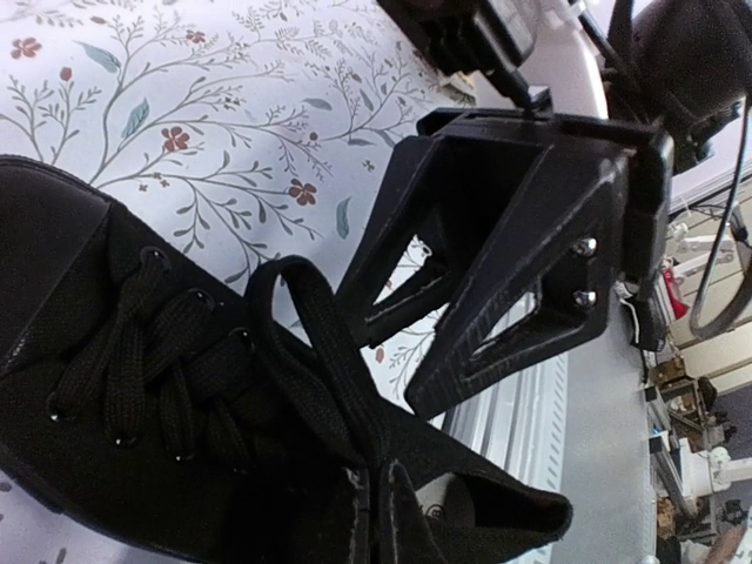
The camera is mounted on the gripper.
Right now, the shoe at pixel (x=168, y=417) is 54 millimetres from the gripper tips.
